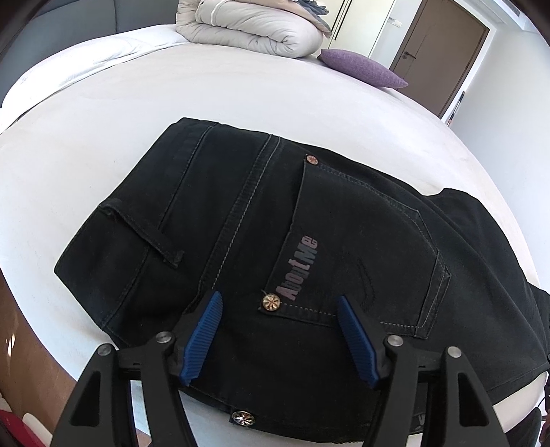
**Question:** The spot at (195, 181) — depth? Measure in cm. Leave out the unit.
**Answer:** 12.8

**Question:** Which lies at the greater depth: the spot at (409, 266) or the spot at (163, 229)?
**Answer:** spot at (409, 266)

**Question:** Is the spot at (430, 288) farther from the camera than the spot at (101, 275), or is it the other way around?
**Answer:** spot at (430, 288)

**Question:** Give me the difference in range between the spot at (250, 82) and the spot at (416, 252), the first being farther. Measure in cm. Leave out the unit.
**Answer:** 21.6

**Question:** Straight-line distance, the spot at (101, 275) to the spot at (163, 229)? Measure in cm. Leave out the unit.
**Answer:** 4.3

**Question:** Find the distance between the spot at (195, 181) and the spot at (409, 266). Measure in cm. Leave out the unit.
**Answer:** 15.6

